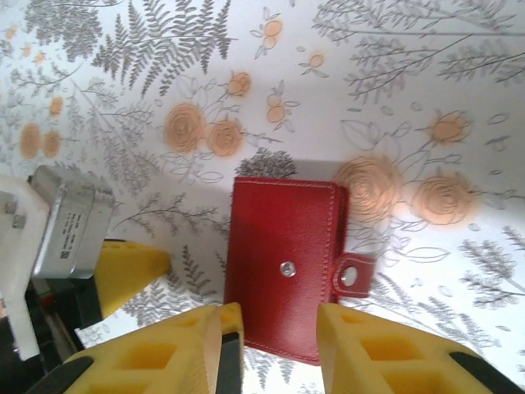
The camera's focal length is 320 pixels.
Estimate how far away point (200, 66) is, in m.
0.248
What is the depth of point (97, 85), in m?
0.302
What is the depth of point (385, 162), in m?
0.186
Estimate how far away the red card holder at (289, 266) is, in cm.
18.3
